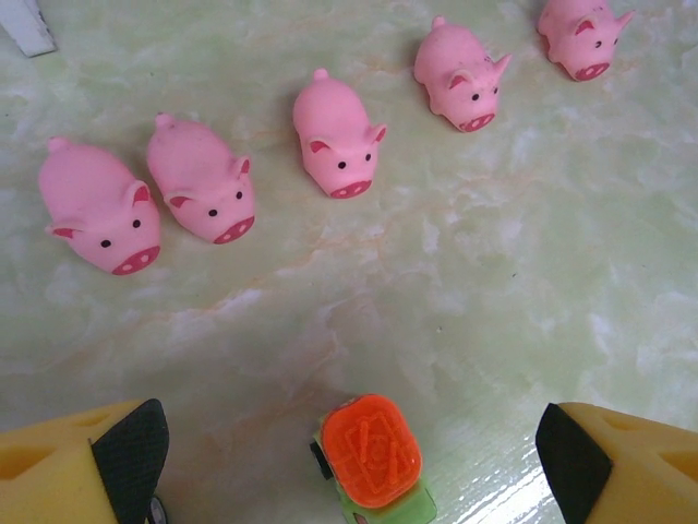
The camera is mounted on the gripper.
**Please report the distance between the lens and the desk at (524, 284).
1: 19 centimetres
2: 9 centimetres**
1

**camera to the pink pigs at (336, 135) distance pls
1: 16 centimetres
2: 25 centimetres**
1

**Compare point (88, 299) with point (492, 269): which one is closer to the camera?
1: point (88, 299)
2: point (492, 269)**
1

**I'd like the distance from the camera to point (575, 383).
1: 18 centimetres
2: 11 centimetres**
1

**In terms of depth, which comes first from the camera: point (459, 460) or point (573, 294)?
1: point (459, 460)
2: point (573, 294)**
1

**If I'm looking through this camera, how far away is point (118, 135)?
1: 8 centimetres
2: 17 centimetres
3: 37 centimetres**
2

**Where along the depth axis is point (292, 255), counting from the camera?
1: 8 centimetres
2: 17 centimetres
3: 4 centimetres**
2

